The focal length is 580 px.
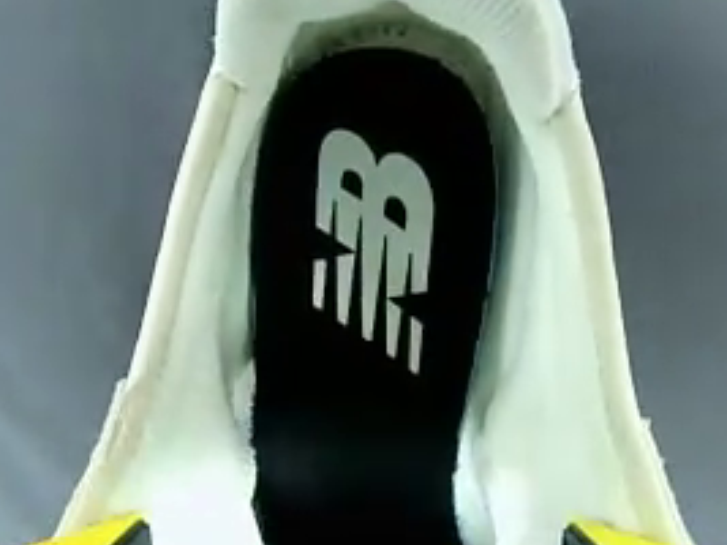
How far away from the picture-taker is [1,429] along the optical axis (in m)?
0.196

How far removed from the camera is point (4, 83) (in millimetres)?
180

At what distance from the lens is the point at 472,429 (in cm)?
14.6

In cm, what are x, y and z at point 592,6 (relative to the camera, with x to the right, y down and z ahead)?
(7.5, -8.9, 16.6)

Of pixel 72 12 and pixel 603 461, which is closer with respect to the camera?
pixel 603 461

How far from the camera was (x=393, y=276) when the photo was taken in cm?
14.4

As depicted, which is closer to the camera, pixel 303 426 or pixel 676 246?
pixel 303 426

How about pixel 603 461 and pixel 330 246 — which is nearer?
pixel 603 461

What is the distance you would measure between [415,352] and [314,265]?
34mm

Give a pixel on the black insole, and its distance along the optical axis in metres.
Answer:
[371,382], 0.148 metres

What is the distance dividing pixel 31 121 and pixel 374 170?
0.134 m

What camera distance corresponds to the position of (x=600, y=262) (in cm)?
9.2

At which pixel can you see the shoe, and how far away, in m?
(584, 464), 0.096 m

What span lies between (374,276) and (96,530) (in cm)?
8.8

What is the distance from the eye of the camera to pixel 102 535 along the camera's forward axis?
8.6 centimetres

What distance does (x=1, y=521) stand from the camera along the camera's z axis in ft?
0.662

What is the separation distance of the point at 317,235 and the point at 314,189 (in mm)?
12

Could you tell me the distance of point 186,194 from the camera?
4.01 inches

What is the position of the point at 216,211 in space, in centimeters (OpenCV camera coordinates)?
(-2.7, -1.1, 10.4)
